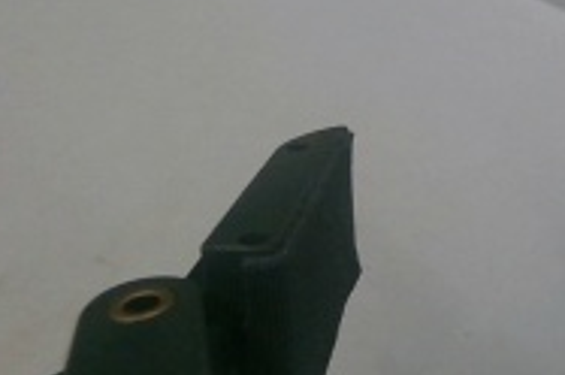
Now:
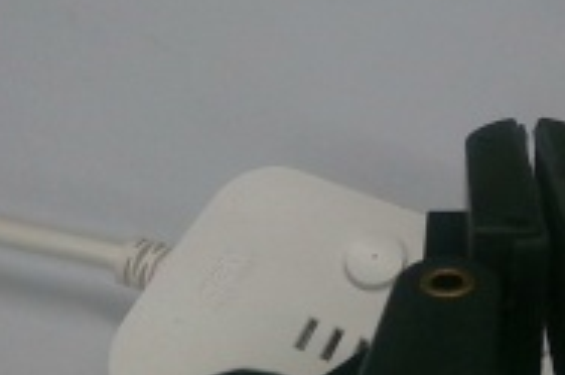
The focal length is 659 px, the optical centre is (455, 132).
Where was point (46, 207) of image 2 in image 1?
out of view
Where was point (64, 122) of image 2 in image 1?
out of view
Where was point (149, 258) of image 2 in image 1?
out of view
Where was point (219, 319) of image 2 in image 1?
out of view
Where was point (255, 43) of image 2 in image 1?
out of view
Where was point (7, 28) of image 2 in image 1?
out of view
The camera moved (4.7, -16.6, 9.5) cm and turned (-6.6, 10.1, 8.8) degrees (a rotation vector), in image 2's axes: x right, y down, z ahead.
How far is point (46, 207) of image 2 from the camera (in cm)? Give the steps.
Same point in image 1: out of view, so can't triangulate
Depth by eye ≈ 19.5 cm
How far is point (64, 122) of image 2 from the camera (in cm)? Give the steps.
Same point in image 1: out of view, so can't triangulate
Depth by eye ≈ 21.5 cm
